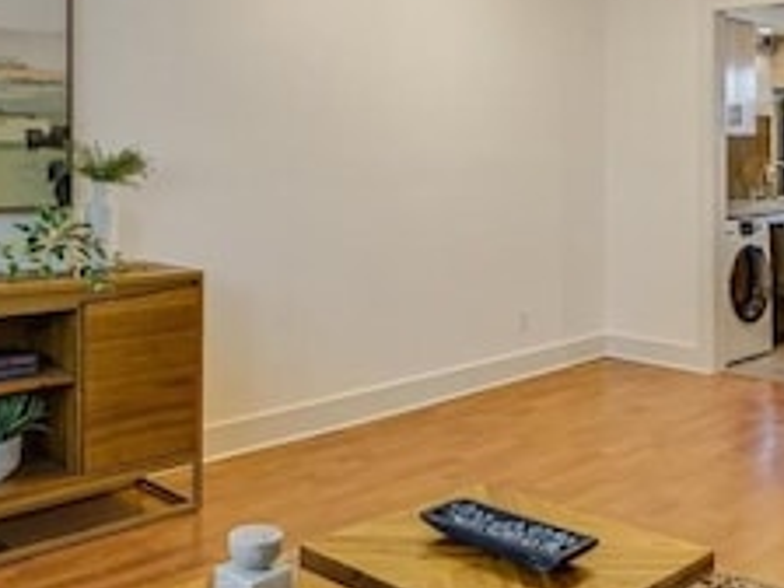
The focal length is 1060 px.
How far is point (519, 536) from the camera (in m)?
2.136
